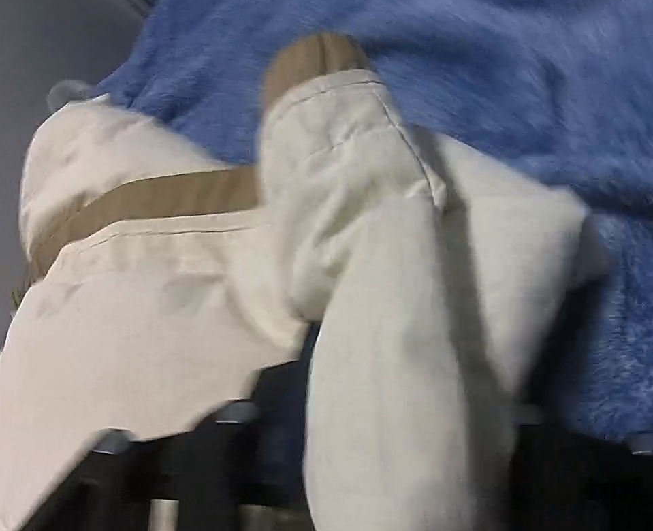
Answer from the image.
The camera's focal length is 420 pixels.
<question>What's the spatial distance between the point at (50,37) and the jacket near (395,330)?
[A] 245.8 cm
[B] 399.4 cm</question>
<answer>[A] 245.8 cm</answer>
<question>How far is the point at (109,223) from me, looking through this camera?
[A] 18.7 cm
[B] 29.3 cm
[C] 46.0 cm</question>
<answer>[A] 18.7 cm</answer>
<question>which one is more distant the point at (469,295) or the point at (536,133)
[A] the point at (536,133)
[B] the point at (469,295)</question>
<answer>[A] the point at (536,133)</answer>
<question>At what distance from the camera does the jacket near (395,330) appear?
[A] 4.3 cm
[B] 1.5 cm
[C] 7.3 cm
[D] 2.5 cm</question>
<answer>[C] 7.3 cm</answer>
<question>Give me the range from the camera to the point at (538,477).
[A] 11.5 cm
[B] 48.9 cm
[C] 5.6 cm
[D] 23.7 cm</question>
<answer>[C] 5.6 cm</answer>
